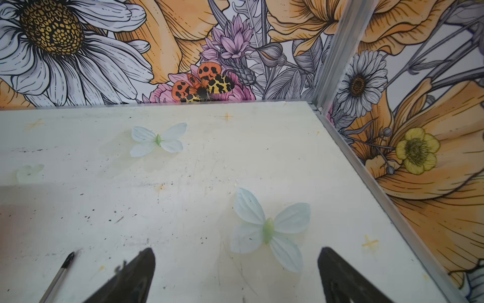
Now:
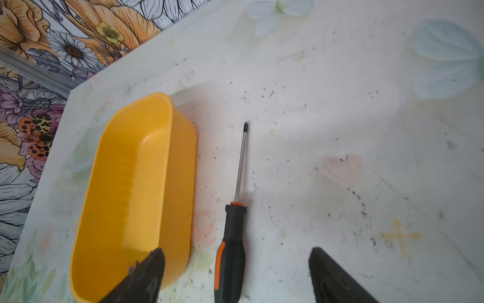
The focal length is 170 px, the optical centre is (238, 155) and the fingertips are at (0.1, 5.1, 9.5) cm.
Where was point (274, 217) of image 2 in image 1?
out of view
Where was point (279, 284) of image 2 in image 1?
out of view
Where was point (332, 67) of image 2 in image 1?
[181, 206]
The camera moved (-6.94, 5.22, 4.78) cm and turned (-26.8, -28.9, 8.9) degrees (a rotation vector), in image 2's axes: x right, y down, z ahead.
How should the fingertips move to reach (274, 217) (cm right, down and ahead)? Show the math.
In image 1: out of view, so can't triangulate
Depth ≈ 18.9 cm
Right of the camera ≈ 4.0 cm
Down from the camera ≈ 6.4 cm
From the fingertips = (right, down, depth) - fingertips = (4.0, 6.4, 18.9) - (0.1, 5.1, 9.5) = (3.9, 1.3, 9.4) cm
Between the fingers? no
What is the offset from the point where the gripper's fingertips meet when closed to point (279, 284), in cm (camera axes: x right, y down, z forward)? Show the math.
In image 1: out of view, so can't triangulate
Depth ≈ 17.2 cm
Right of the camera ≈ 4.2 cm
Down from the camera ≈ 12.2 cm
From the fingertips = (right, down, depth) - fingertips = (4.2, 12.2, 17.2) - (0.1, 5.1, 9.5) = (4.1, 7.1, 7.7) cm
Between the fingers? no
